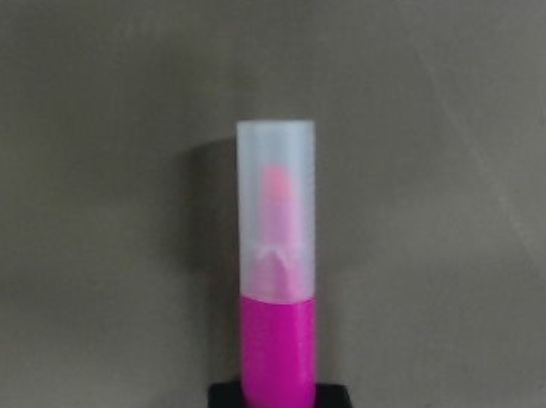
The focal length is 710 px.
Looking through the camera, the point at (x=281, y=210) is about 14.3 cm away.
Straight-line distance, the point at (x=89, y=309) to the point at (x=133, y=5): 7.0 cm.
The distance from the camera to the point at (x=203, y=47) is 15.3 cm.
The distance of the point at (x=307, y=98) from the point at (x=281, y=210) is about 2.9 cm.
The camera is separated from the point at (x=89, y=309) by 16.2 cm.
